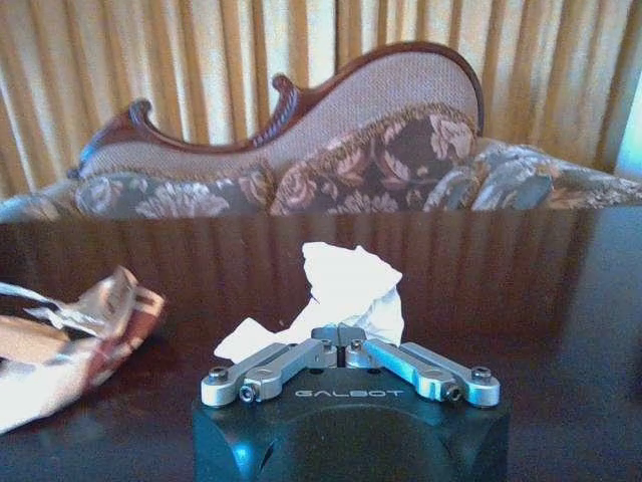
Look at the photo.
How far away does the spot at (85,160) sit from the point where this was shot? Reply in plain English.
The z-distance from the camera to the spot at (85,160) is 157.9 cm.
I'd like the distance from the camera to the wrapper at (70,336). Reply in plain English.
Looking through the camera, the wrapper at (70,336) is about 24.1 cm away.
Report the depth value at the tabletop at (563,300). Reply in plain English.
The tabletop at (563,300) has a depth from the camera of 30.2 cm.
